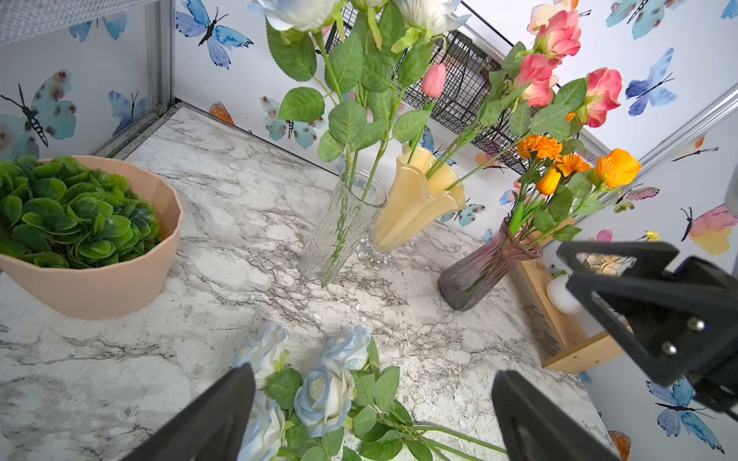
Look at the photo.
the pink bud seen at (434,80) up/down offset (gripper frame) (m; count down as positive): -0.11
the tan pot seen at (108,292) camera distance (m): 0.25
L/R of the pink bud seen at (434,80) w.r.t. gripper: right
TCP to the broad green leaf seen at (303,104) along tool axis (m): 0.24
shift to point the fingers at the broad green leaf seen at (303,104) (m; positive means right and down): (-0.07, -0.08)
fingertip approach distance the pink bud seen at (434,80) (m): 0.39
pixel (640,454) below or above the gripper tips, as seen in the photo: below
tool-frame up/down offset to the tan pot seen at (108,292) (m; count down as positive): 0.07
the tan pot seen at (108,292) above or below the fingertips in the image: above
